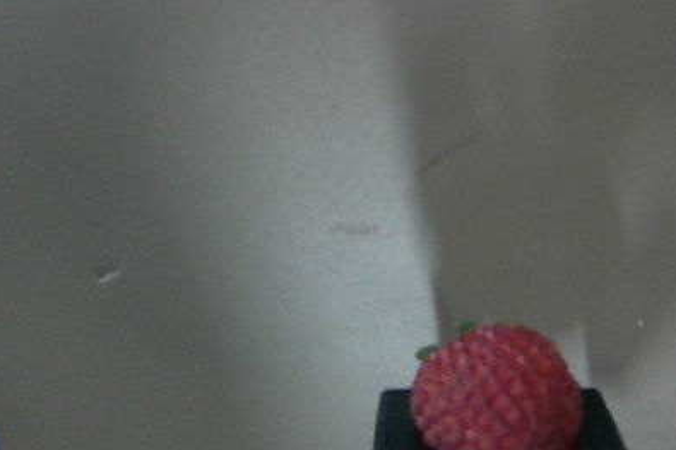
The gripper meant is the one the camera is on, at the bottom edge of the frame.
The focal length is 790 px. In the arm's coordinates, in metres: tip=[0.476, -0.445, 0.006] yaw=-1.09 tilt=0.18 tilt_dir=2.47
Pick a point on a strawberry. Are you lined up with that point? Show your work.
Strawberry: at (498, 411)
Spot straight below the gripper: (490, 439)
Gap right in the image ≈ 0.003 m
Gap up in the image ≈ 0.020 m
Image right, in the arm's axes = (cos(yaw), sin(yaw)) = (cos(-1.09), sin(-1.09)) = (0.462, -0.887)
Image up, in the arm's axes = (-sin(yaw), cos(yaw)) = (0.887, 0.462)
Move = gap right × image right + gap up × image up = 0.003 × (0.462, -0.887) + 0.020 × (0.887, 0.462) = (0.019, 0.007) m
Target = tip + move = (0.476, -0.445) + (0.019, 0.007) = (0.495, -0.438) m
Length of the move = √(0.019² + 0.007²) = 0.02025 m
Lined up (within 0.02 m)? 0.02025 ≥ 0.02, so no
